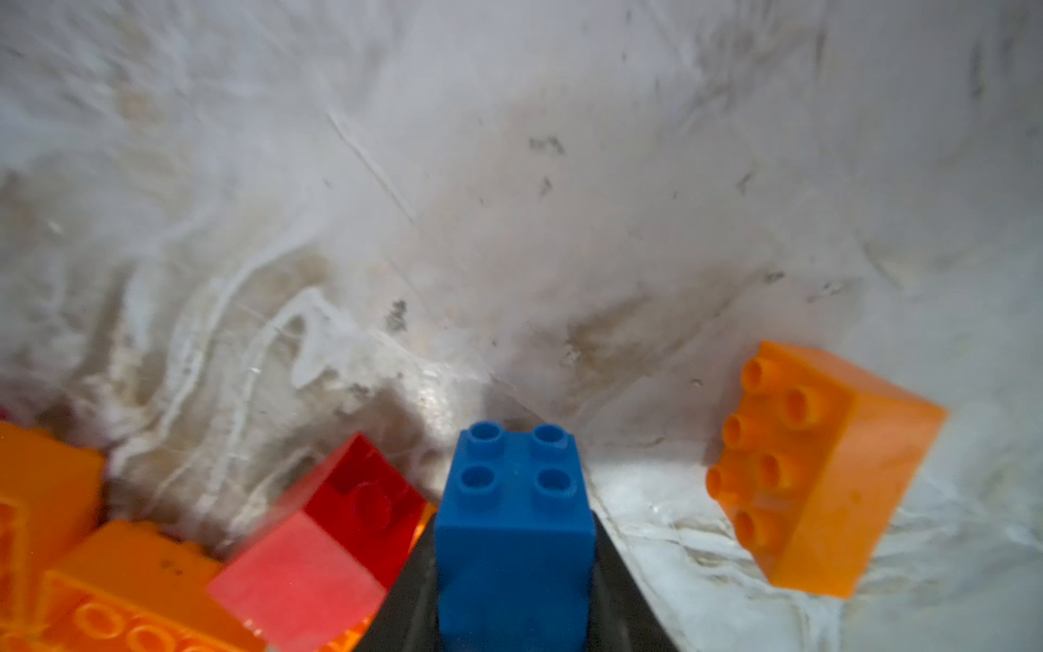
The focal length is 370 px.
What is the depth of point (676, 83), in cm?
8.6
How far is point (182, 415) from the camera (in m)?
0.12
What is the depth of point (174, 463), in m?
0.12
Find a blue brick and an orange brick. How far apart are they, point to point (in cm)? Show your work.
Blue brick: at (512, 521), depth ~ 7.2 cm
Orange brick: at (831, 436), depth ~ 7.6 cm
Gap across the image ~ 6.8 cm
Depth gap = 7.6 - 7.2 = 0.4 cm
Straight-line distance = sqrt(gap across the image**2 + depth gap**2) = sqrt(6.8**2 + 0.4**2) = 6.8 cm
